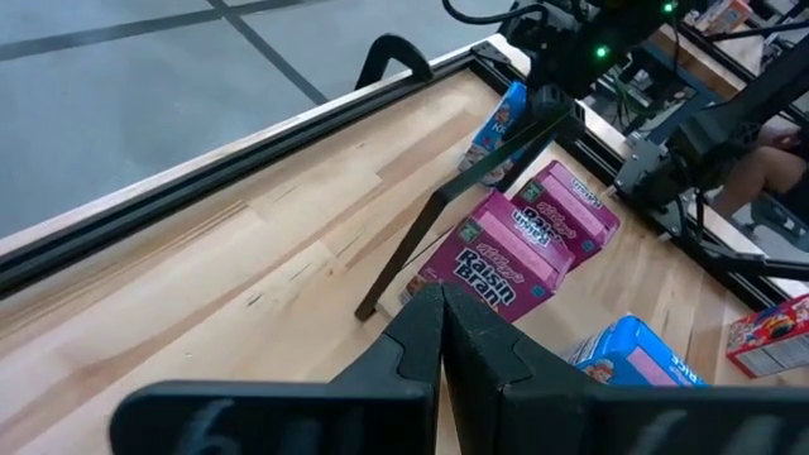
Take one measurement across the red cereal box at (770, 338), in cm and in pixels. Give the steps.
Physical span: about 7.9 cm
Endpoints: (764, 310), (778, 371)
Span in pixels = sqrt((778 - 764)^2 + (371 - 310)^2) = 63 px
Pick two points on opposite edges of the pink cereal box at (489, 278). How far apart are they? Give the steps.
Physical span: about 7.3 cm
Endpoints: (444, 240), (528, 311)
Span in pixels = sqrt((528 - 444)^2 + (311 - 240)^2) = 110 px
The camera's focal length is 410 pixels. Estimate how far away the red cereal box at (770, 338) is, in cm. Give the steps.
Distance from the camera = focal length * physical span / span in pixels = 410 * 7.9 / 63 = 51.4 cm
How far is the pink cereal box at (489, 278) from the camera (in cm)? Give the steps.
Distance from the camera = focal length * physical span / span in pixels = 410 * 7.3 / 110 = 27.2 cm
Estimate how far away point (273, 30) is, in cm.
204.7
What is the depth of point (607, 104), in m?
2.478
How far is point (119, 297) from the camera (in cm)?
31.4
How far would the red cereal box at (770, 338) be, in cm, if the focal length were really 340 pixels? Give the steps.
Distance from the camera = focal length * physical span / span in pixels = 340 * 7.9 / 63 = 42.6 cm
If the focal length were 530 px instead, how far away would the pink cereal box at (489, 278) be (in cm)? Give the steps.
Distance from the camera = focal length * physical span / span in pixels = 530 * 7.3 / 110 = 35.2 cm
